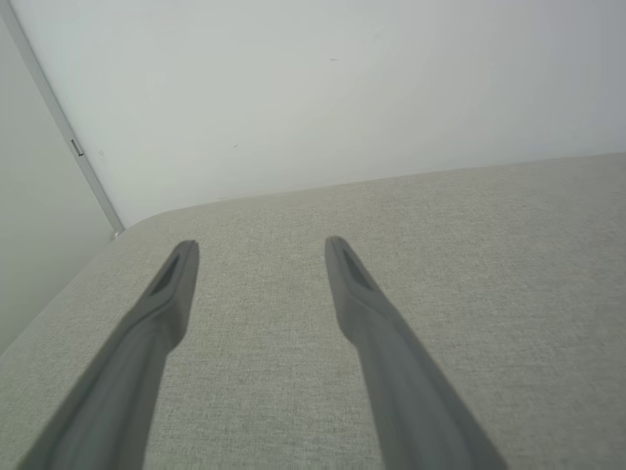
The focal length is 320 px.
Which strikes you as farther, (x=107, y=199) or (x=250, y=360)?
(x=107, y=199)

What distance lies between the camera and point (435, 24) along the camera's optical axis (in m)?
0.508

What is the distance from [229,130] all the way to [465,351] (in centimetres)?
55.6

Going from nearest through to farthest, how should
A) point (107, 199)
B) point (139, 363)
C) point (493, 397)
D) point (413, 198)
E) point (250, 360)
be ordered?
point (139, 363) < point (493, 397) < point (250, 360) < point (413, 198) < point (107, 199)

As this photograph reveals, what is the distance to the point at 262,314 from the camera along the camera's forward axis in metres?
0.265

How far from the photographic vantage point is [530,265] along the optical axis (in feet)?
0.878

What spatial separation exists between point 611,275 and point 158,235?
478 millimetres

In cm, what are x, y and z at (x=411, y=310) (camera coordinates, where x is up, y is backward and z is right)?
(-5.6, -24.7, 7.3)

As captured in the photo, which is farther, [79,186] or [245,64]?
[79,186]

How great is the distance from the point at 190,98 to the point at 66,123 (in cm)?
28.6

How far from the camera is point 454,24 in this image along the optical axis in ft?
1.663

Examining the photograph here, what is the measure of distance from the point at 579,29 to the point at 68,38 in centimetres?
87.0

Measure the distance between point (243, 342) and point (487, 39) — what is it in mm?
581

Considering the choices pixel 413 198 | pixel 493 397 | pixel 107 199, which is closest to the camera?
pixel 493 397

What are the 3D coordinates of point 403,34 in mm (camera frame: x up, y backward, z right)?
(324, -517, 148)

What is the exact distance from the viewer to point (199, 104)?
0.591 m

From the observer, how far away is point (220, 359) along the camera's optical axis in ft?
0.770

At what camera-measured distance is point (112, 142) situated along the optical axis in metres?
0.642

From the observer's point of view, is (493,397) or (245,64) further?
(245,64)

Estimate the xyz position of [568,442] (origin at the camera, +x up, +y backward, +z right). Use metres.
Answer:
(-0.105, -0.170, 0.130)

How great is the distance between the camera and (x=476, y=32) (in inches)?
20.15

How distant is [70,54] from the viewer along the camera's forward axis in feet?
1.780

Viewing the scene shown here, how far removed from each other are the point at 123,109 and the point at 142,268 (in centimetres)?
42.1
